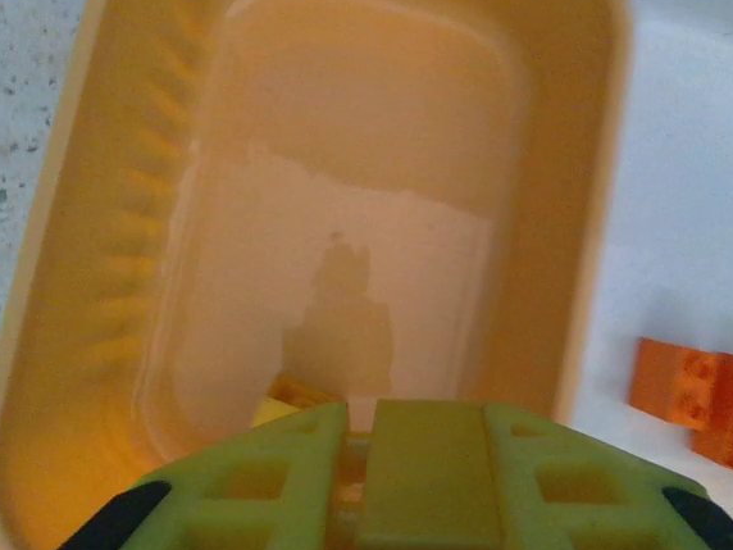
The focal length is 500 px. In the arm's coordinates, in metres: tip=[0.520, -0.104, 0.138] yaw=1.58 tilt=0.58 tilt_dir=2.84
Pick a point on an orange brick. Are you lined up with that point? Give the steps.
Orange brick: at (673, 376)
Where the gripper would land: (414, 431)
Gap right in the image ≈ 0.127 m
Gap up in the image ≈ -0.010 m (measured parallel to the ground, though from here the point appears above the landing spot)
Image right, in the arm's axes = (cos(yaw), sin(yaw)) = (cos(1.58), sin(1.58)) = (-0.009, 1.000)
Image up, in the arm's axes = (-sin(yaw), cos(yaw)) = (-1.000, -0.009)
Move = gap right * image right + gap up * image up = 0.127 * (-0.009, 1.000) + (-0.010) * (-1.000, -0.009) = (0.009, 0.127) m
Goal = tip + move = (0.520, -0.104) + (0.009, 0.127) = (0.529, 0.023) m
Distance to move = sqrt(0.009^2 + 0.127^2) = 0.127 m
Lined up (within 0.02 m)? 0.127 >= 0.02, so no
